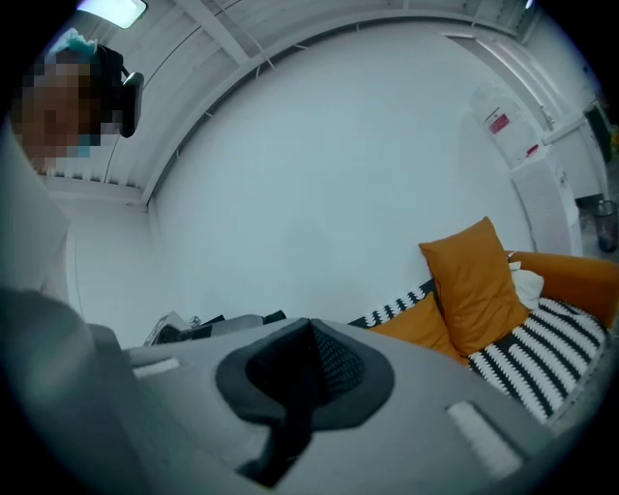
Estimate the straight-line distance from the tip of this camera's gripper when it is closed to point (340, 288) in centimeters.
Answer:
73.3

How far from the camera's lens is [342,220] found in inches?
30.59

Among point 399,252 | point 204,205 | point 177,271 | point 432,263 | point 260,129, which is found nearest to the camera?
point 432,263

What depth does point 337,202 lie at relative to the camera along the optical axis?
782mm

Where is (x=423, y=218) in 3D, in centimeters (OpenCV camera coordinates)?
(61.3, -15.2, 64.2)

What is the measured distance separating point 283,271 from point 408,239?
73.6cm

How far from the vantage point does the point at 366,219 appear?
29.11 inches

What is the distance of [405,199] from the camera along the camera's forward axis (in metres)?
0.669

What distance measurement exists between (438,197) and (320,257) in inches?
29.36

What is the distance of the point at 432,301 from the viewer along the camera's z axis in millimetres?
516

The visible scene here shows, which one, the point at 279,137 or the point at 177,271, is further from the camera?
the point at 177,271

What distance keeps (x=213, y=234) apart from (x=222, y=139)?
87.9 centimetres

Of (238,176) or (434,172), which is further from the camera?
(238,176)

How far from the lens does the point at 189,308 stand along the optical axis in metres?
1.228

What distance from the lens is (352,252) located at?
766 mm

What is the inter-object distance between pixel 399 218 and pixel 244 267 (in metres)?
1.024

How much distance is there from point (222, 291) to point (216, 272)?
16.8 centimetres

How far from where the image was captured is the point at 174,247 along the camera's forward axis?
127.6 centimetres

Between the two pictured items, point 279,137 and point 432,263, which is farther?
point 279,137

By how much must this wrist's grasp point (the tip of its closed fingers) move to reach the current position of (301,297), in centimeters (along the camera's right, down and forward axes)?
(-2.8, 25.6, 75.4)

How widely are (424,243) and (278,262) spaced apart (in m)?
0.831

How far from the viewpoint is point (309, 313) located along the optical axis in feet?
2.782

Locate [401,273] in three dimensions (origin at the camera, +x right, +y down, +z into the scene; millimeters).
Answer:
(502, 140, 685)

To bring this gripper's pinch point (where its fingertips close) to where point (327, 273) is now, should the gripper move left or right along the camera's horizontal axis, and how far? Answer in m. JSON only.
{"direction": "right", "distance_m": 0.122}

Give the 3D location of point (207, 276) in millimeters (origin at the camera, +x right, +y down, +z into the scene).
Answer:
(-865, 255, 1110)

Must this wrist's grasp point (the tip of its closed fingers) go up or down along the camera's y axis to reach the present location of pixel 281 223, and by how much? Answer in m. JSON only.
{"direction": "up", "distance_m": 0.195}

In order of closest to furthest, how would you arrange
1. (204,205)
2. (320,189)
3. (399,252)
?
1. (399,252)
2. (320,189)
3. (204,205)
